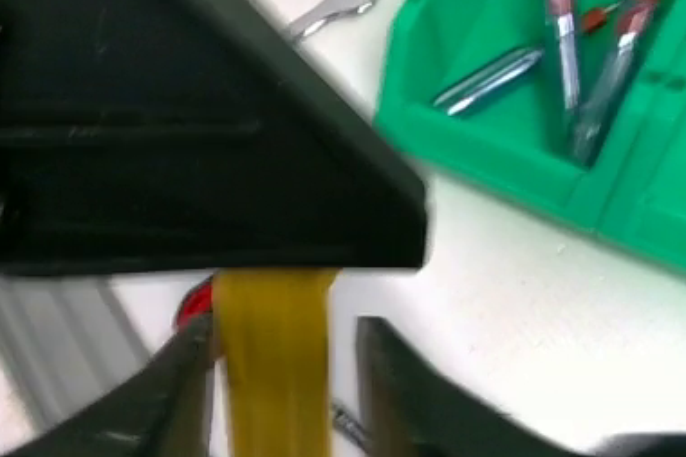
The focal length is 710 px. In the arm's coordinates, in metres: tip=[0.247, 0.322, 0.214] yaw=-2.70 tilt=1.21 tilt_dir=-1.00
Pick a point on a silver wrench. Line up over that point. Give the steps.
Silver wrench: at (343, 0)
Going straight down, the gripper lands at: (284, 333)
Offset right in the image ≈ -0.032 m (measured in the arm's xy plane; from this camera angle, the point appears right of the landing spot)
Offset up in the image ≈ 0.243 m
Image right, in the arm's axes = (cos(yaw), sin(yaw)) = (cos(-2.70), sin(-2.70)) = (-0.904, -0.427)
Image up, in the arm's axes = (-sin(yaw), cos(yaw)) = (0.427, -0.904)
Move = offset right · image right + offset up · image up = -0.032 · (-0.904, -0.427) + 0.243 · (0.427, -0.904) = (0.133, -0.206) m
New position = tip + move = (0.247, 0.322) + (0.133, -0.206) = (0.380, 0.116) m
Distance to move = √(0.133² + (-0.206)²) = 0.245 m
Already lined up (within 0.02 m)? 0.245 ≥ 0.02, so no
